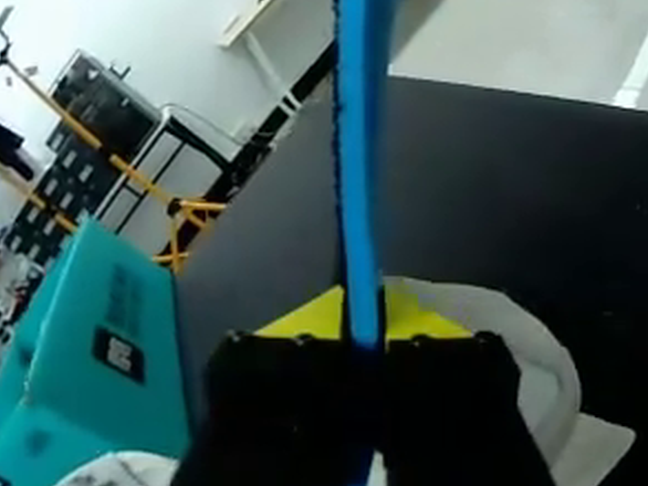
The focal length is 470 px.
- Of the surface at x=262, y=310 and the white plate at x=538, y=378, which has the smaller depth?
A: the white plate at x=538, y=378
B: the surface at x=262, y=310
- A: the white plate at x=538, y=378
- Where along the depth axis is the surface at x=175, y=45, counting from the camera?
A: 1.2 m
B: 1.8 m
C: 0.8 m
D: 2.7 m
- D: 2.7 m
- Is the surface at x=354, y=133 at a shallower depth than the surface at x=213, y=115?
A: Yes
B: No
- A: Yes
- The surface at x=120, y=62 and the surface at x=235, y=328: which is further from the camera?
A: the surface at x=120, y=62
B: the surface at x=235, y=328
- A: the surface at x=120, y=62
